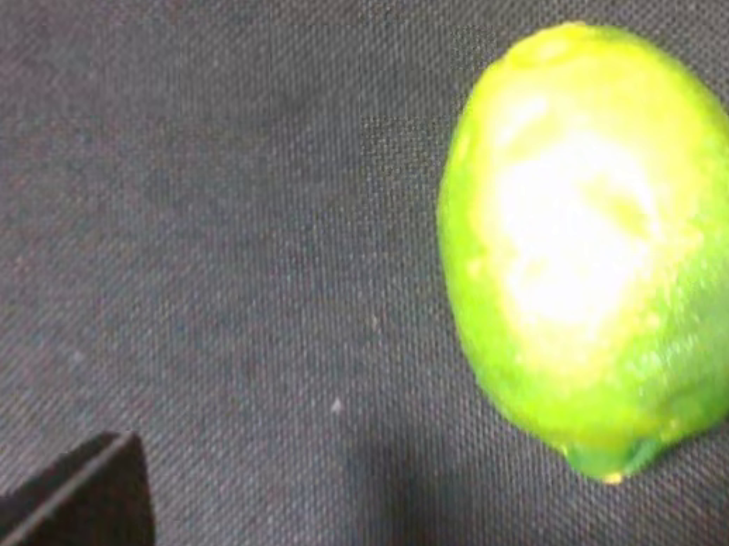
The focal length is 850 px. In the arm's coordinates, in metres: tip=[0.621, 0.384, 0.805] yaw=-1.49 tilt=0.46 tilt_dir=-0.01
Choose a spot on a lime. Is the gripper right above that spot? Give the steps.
Lime: at (608, 241)
Where the gripper would land: (458, 424)
Error right in the image ≈ 0.022 m
Error up in the image ≈ 0.037 m
Image right, in the arm's axes = (cos(yaw), sin(yaw)) = (cos(-1.49), sin(-1.49)) = (0.081, -0.997)
Image up, in the arm's axes = (-sin(yaw), cos(yaw)) = (0.997, 0.081)
Move = error right · image right + error up · image up = 0.022 · (0.081, -0.997) + 0.037 · (0.997, 0.081) = (0.039, -0.019) m
Target = tip + move = (0.621, 0.384) + (0.039, -0.019) = (0.660, 0.365) m
Length of the move = √(0.039² + (-0.019)²) = 0.043 m
Lined up (within 0.02 m)? 0.043 ≥ 0.02, so no
